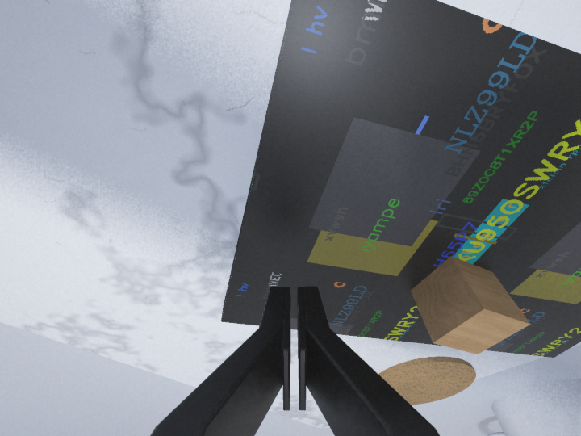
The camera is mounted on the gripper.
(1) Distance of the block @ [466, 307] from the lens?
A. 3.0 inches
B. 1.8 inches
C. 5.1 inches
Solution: C. 5.1 inches
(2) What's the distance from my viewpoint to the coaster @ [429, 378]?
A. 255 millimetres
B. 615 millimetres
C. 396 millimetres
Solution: A. 255 millimetres
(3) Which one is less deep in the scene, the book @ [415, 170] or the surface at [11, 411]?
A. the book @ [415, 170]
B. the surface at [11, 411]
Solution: A. the book @ [415, 170]
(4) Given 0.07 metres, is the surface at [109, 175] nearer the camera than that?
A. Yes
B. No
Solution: B. No
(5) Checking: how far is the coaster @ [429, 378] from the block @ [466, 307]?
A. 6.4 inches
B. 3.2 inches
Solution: A. 6.4 inches
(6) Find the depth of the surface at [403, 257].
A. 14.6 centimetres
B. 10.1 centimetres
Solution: A. 14.6 centimetres
